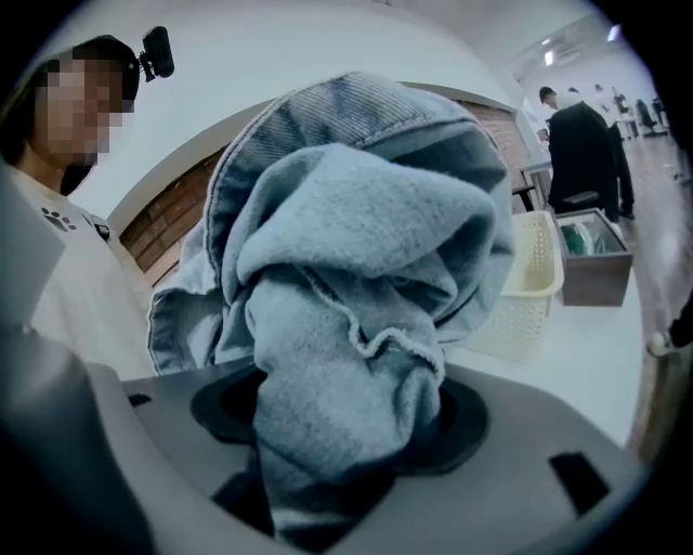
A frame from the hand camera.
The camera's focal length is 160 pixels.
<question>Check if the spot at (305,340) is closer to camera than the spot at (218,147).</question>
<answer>yes</answer>
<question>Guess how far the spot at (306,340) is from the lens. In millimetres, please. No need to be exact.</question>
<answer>Approximately 61 millimetres.</answer>
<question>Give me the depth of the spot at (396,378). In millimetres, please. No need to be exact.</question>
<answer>57 millimetres from the camera.</answer>
